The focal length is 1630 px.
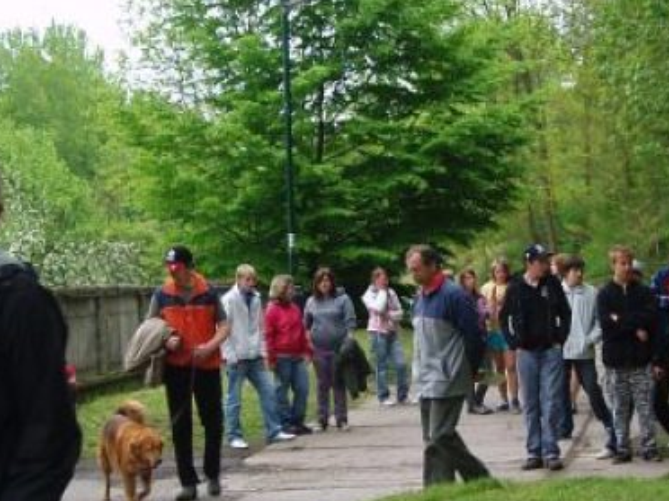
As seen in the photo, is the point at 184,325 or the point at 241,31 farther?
the point at 241,31

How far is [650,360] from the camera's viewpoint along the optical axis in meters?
13.9

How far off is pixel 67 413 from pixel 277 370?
15.4 meters

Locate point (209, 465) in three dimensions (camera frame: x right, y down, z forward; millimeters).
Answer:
(-1062, 1834, 13872)

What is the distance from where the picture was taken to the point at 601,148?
140 feet

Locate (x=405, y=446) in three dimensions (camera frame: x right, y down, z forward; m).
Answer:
(0.77, 2.12, 17.68)

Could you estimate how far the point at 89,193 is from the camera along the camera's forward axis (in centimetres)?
7288

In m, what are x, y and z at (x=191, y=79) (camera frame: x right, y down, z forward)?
(-3.95, -4.72, 45.13)

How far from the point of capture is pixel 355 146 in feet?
142

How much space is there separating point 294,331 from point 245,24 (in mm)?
25219

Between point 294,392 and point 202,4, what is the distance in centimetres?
2501

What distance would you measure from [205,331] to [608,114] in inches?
1080

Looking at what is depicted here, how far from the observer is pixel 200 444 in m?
18.5

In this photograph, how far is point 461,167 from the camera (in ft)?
143

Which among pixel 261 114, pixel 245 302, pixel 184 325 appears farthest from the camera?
pixel 261 114

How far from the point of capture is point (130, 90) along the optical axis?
1961 inches

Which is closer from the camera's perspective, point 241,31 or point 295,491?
point 295,491

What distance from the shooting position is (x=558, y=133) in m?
46.1

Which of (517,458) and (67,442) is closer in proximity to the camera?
(67,442)

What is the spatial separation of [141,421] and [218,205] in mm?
29171

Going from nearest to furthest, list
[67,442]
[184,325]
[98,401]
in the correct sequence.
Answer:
[67,442]
[184,325]
[98,401]

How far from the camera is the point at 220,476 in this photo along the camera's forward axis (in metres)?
14.8

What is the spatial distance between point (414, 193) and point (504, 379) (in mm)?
22119
